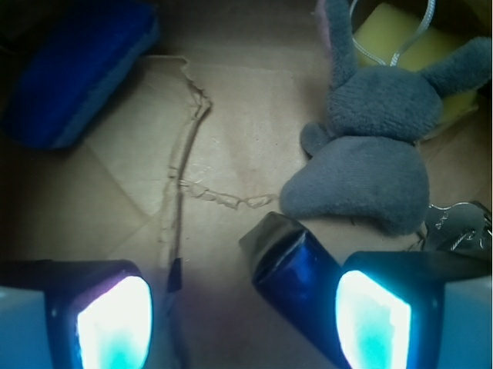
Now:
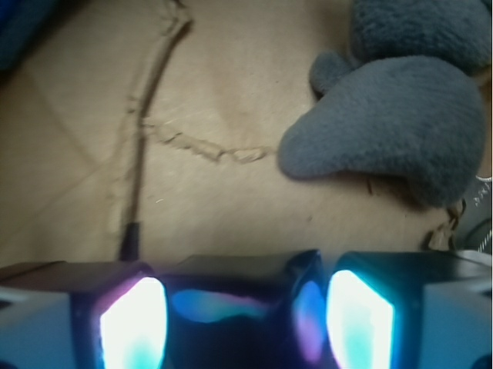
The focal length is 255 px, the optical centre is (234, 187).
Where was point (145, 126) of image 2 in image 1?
[181, 186]
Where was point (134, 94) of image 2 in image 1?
[174, 165]
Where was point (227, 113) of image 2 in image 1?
[240, 172]
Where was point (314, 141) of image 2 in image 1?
[304, 195]
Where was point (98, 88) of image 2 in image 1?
[146, 160]
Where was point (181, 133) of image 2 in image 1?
[208, 189]
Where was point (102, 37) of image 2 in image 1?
[145, 121]
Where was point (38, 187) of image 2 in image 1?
[106, 235]
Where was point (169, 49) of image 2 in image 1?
[195, 128]
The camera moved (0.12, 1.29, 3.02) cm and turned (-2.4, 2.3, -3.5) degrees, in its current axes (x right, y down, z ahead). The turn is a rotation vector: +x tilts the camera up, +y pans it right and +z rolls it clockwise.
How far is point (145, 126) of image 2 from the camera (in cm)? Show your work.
Match in image 1: (181, 186)
Lens distortion: small
Corrected for the turn = (181, 186) rotated by (2.4, -2.3, 3.5) degrees = (171, 172)
Shift in y = 172 - 126 = 46 px
Pixels from centre = 172 - 187 = -15 px
Depth = (focal length · move down - pixels from centre · move ahead) / shift = (255 · 1.29 - (-15) · 3.02) / 46 = (328.95 - (-45.3)) / 46 = 374.25 / 46 = 8.1 cm
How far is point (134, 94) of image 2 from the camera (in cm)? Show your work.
Match in image 1: (174, 165)
Lens distortion: small
Corrected for the turn = (174, 165) rotated by (2.4, -2.3, 3.5) degrees = (165, 150)
Shift in y = 150 - 94 = 56 px
Pixels from centre = 150 - 187 = -37 px
Depth = (focal length · move down - pixels from centre · move ahead) / shift = (255 · 1.29 - (-37) · 3.02) / 56 = (328.95 - (-111.74)) / 56 = 440.69 / 56 = 7.9 cm
